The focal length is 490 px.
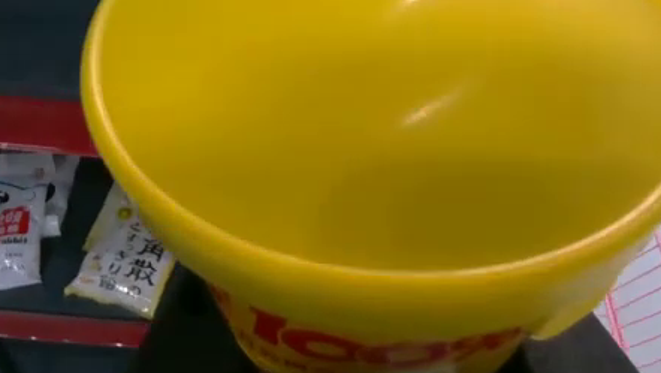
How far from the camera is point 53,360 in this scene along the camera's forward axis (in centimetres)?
99.8

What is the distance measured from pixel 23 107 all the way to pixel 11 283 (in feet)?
1.47

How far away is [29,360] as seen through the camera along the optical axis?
991 mm

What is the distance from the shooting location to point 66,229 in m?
0.73

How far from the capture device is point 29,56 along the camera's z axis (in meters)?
0.36

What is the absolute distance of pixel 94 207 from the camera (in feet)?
2.50

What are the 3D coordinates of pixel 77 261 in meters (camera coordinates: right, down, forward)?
(-0.374, 0.110, 0.708)

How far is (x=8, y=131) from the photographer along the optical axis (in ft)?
1.13

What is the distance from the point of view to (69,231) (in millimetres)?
734

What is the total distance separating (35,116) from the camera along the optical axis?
0.34m

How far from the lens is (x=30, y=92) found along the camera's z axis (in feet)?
1.10

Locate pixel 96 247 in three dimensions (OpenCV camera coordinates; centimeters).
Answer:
(-33.9, 8.8, 69.6)

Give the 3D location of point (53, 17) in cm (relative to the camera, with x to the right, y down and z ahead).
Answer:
(-22.9, -14.0, 39.4)
